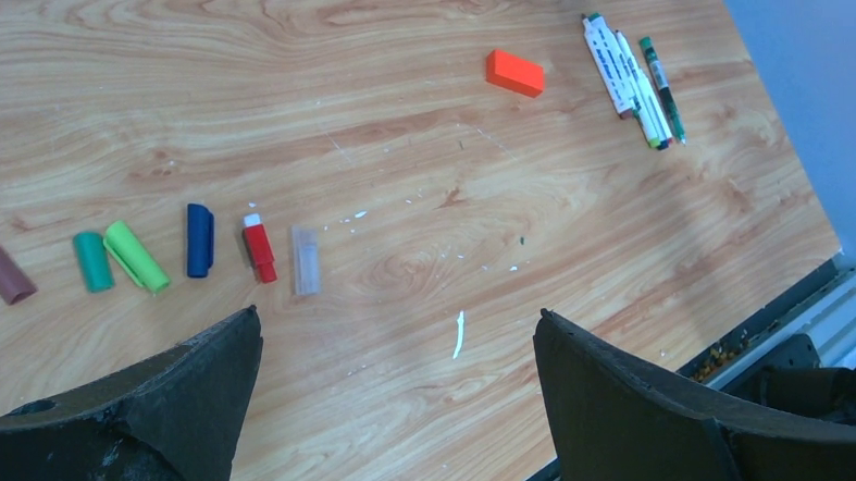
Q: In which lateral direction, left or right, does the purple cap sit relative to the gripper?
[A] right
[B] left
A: B
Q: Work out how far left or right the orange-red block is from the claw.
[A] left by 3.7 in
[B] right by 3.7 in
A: B
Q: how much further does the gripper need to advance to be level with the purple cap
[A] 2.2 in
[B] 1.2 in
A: A
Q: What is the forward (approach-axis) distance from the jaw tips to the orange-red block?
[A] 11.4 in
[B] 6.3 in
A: A
